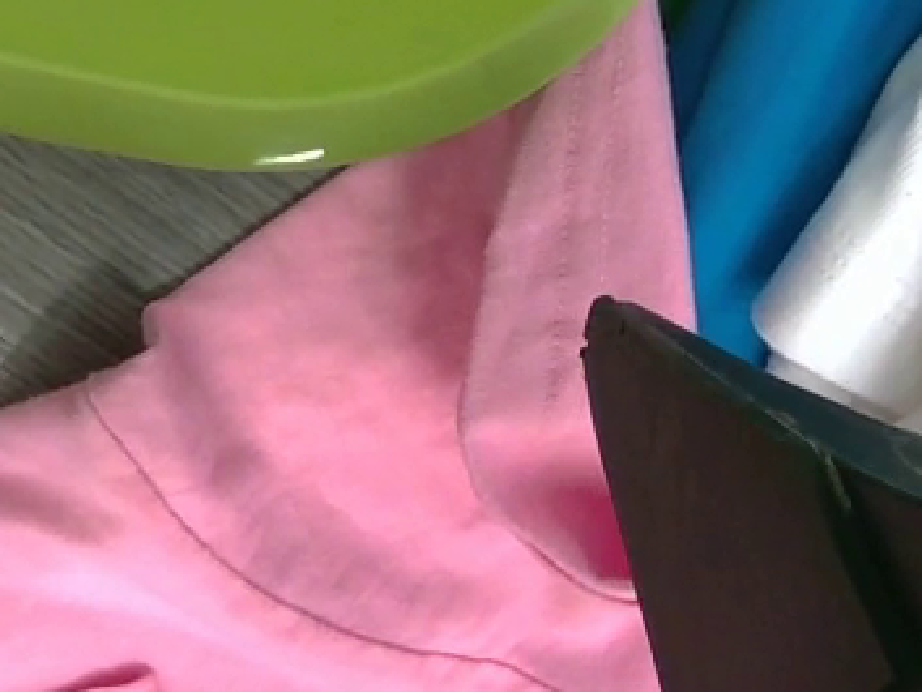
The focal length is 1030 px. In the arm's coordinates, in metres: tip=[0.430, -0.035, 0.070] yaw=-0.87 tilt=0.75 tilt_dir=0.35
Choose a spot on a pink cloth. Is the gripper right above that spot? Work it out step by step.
Pink cloth: pixel (288, 570)
Going straight down, the gripper lands at: (209, 246)
Offset right in the image ≈ 0.016 m
Offset up in the image ≈ -0.072 m
Image right, in the arm's axes = (cos(yaw), sin(yaw)) = (cos(-0.87), sin(-0.87)) = (0.645, -0.764)
Image up, in the arm's axes = (-sin(yaw), cos(yaw)) = (0.764, 0.645)
Move = offset right × image right + offset up × image up = 0.016 × (0.645, -0.764) + (-0.072) × (0.764, 0.645) = (-0.045, -0.059) m
Target = tip + move = (0.430, -0.035) + (-0.045, -0.059) = (0.385, -0.094) m
Length of the move = √((-0.045)² + (-0.059)²) = 0.074 m
Lined up (within 0.02 m)? 0.074 ≥ 0.02, so no
